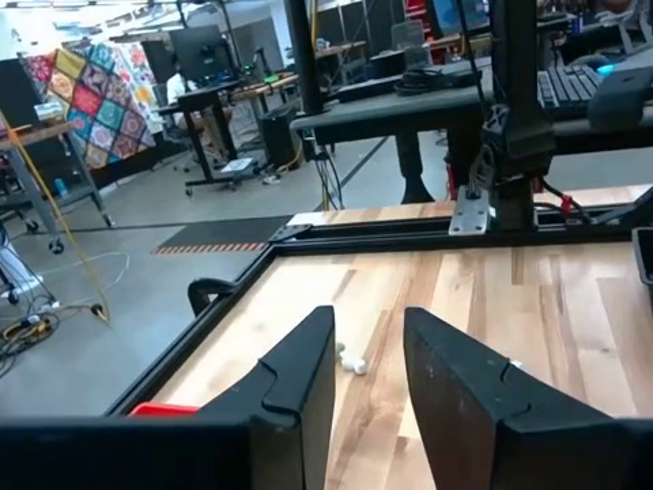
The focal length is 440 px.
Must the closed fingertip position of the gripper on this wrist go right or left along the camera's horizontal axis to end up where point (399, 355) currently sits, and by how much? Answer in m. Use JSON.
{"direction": "right", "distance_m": 0.062}

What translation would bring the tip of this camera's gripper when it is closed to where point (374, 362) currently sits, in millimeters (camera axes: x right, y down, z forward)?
(38, 99, 333)

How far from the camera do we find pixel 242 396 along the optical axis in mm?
63

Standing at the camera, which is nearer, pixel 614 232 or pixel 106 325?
pixel 614 232

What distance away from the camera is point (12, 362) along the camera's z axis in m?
2.34

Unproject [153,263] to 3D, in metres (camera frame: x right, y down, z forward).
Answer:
(-1.234, 0.132, 3.143)

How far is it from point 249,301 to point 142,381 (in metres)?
0.18

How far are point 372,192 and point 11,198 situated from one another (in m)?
3.31

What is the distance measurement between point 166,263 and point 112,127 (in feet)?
10.90

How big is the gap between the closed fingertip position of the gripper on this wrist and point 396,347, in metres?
0.36

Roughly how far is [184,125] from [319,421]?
4891 millimetres

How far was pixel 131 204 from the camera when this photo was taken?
4.80 metres

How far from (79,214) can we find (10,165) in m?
0.88

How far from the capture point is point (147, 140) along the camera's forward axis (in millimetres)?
5810

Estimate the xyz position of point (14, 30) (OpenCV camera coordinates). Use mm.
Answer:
(-3121, -2140, 4408)

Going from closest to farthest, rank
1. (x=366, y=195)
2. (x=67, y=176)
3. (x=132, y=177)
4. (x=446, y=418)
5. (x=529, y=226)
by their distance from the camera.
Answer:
(x=446, y=418)
(x=529, y=226)
(x=366, y=195)
(x=67, y=176)
(x=132, y=177)

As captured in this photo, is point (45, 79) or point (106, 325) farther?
point (45, 79)

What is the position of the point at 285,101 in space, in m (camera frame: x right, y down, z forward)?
(-0.497, -1.722, 5.314)

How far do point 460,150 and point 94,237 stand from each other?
3940 millimetres

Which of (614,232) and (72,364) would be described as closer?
(614,232)

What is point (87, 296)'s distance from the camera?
9.526 feet

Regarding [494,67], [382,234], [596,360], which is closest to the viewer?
[596,360]

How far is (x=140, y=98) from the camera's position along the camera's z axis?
5.64 m

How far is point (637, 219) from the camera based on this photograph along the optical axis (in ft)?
1.69

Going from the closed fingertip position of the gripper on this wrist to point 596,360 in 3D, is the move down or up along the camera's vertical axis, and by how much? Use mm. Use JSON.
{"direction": "down", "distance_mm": 80}

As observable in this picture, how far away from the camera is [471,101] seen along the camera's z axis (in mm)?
841

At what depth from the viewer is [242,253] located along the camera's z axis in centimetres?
294.7
